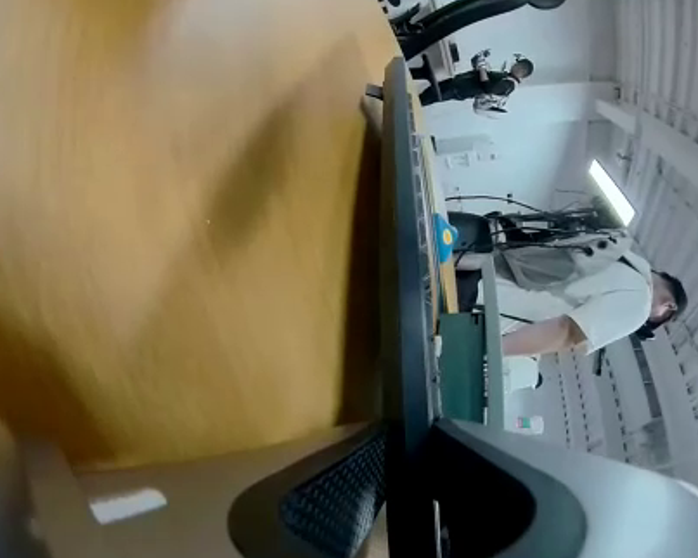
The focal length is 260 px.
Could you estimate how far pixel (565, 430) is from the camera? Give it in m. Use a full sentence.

Looking through the camera, pixel (565, 430) is about 2.46 meters away.

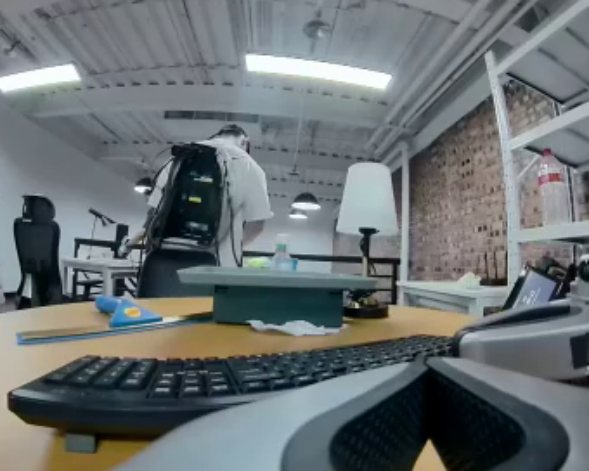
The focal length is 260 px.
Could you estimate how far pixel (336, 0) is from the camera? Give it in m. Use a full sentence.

Looking through the camera, pixel (336, 0) is about 1.71 meters away.

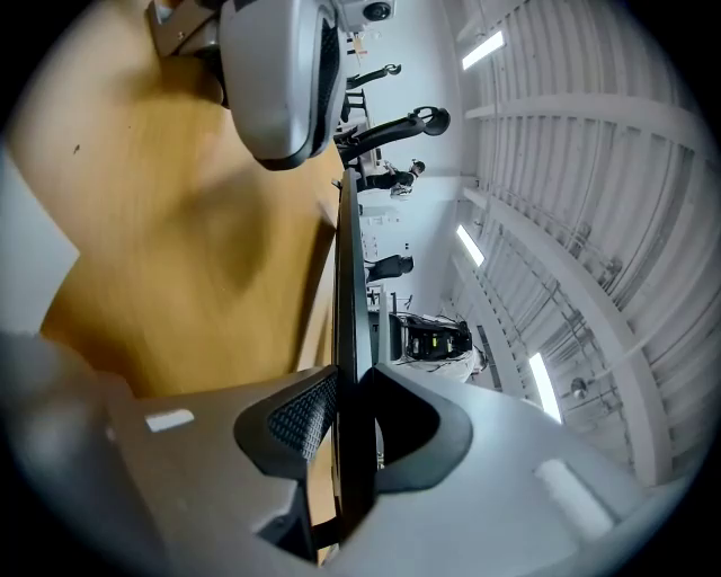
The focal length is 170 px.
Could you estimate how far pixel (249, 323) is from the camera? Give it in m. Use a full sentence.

Looking through the camera, pixel (249, 323) is about 0.12 meters away.

